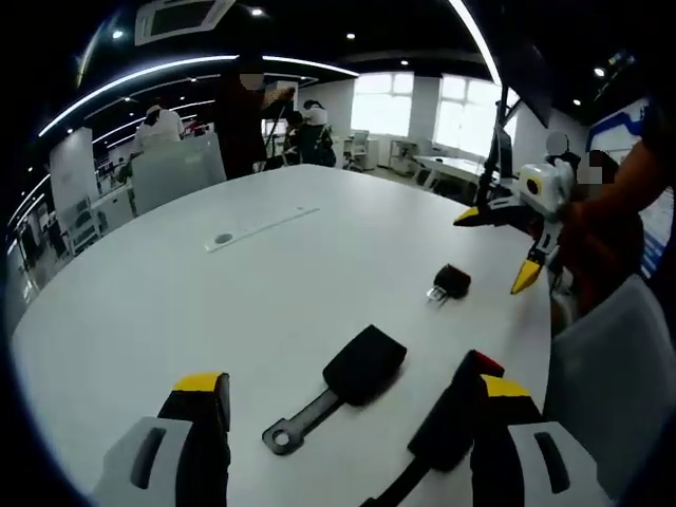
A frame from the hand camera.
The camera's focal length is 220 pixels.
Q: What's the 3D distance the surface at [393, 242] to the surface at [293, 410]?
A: Around 35 cm.
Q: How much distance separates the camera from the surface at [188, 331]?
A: Close to 23 cm.
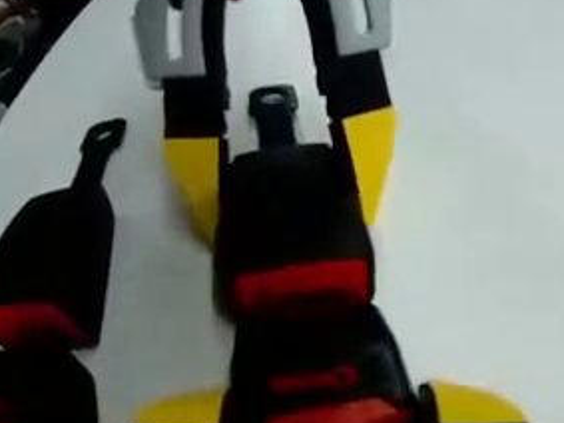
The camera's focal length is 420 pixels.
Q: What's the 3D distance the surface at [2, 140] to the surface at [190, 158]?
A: Around 21 cm.
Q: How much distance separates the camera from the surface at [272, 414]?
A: Close to 10 cm.
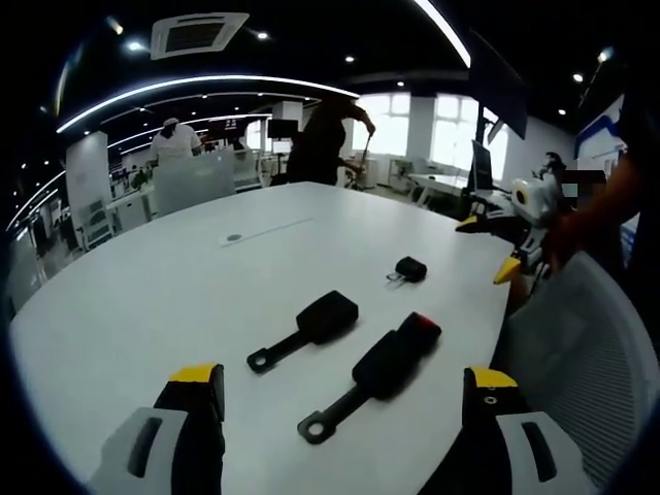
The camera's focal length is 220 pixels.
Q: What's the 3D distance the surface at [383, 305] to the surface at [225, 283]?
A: Around 28 cm.
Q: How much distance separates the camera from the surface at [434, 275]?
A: Close to 41 cm.
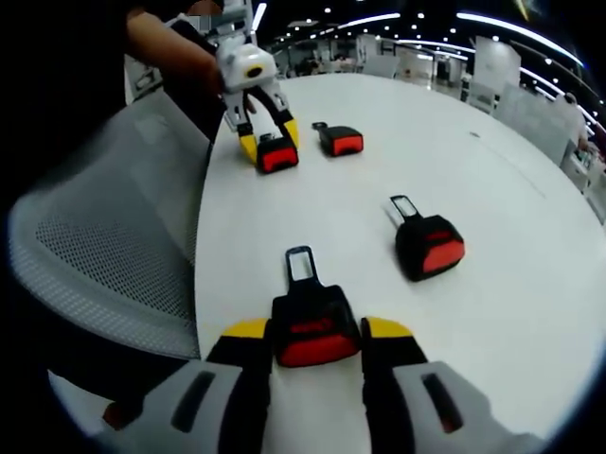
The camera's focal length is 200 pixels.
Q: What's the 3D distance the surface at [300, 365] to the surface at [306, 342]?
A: Around 2 cm.
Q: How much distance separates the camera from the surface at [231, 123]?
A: Close to 25 cm.
